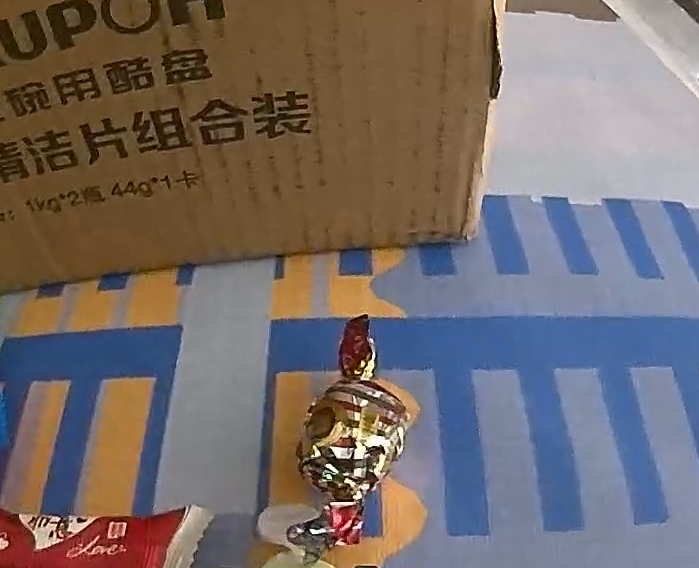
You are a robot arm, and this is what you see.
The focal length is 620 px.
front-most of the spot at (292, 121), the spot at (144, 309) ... The spot at (292, 121)
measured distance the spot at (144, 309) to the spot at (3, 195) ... 0.05 meters
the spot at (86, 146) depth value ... 0.15 meters
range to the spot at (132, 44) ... 0.13 meters
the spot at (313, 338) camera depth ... 0.17 meters
